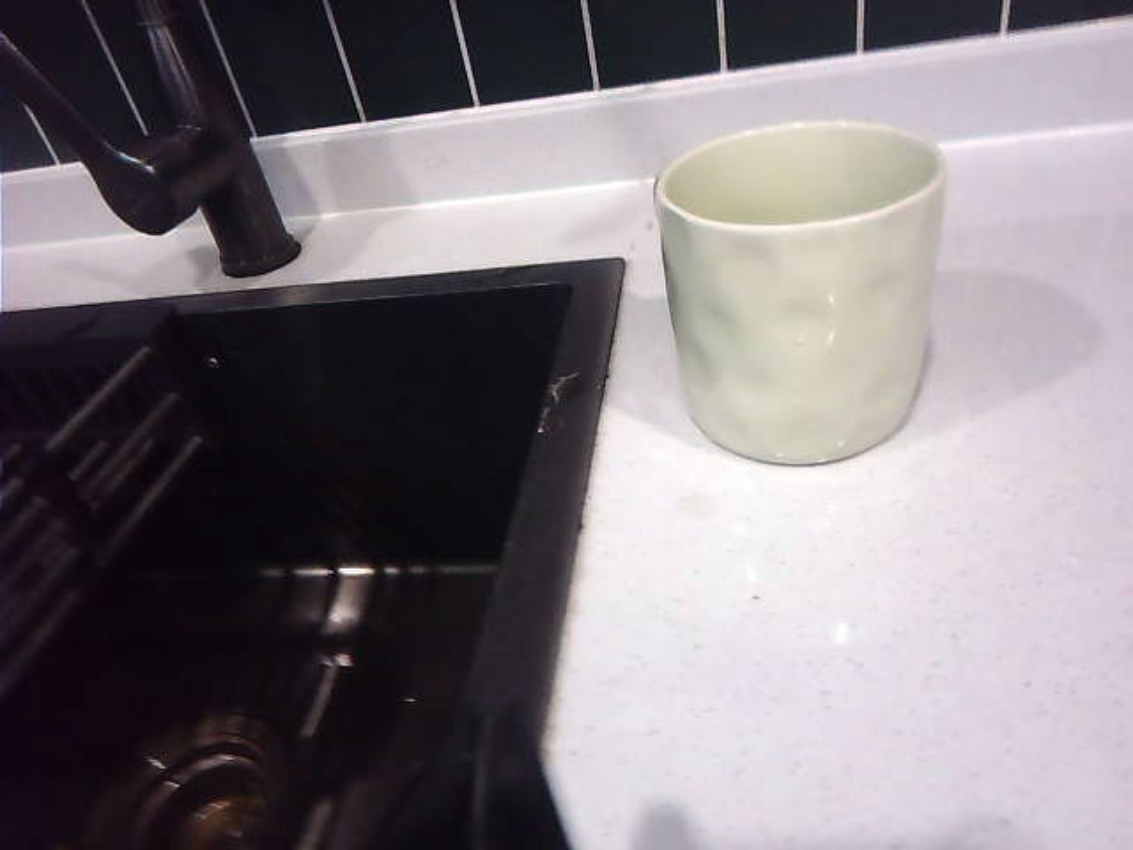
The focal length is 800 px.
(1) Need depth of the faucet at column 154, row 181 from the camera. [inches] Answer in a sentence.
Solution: The distance from the camera to the faucet at column 154, row 181 is 16.4 in.
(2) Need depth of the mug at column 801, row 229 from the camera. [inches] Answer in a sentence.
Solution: The distance from the camera to the mug at column 801, row 229 is 8.9 in.
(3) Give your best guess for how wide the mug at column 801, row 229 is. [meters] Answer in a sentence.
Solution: Side to side, the width of the mug at column 801, row 229 is about 0.083 m.
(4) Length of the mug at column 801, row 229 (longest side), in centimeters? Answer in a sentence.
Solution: The estimate for the length of the mug at column 801, row 229 is 12.3 cm.
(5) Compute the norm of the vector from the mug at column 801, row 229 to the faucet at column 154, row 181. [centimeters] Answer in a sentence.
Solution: The estimated distance from the faucet at column 154, row 181 to the mug at column 801, row 229 is 34.7 cm.
